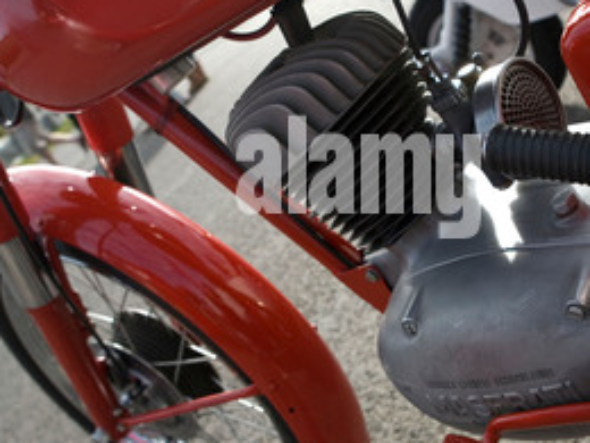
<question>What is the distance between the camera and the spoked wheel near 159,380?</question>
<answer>170.2 centimeters</answer>
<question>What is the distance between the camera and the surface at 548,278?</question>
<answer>124.1 centimeters</answer>
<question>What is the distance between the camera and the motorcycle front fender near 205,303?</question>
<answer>148.3 centimeters</answer>
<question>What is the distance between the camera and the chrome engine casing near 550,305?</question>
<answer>123.0 centimeters</answer>
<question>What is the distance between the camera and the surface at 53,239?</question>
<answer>155.7 centimeters</answer>
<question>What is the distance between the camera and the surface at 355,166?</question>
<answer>126.9 centimeters</answer>
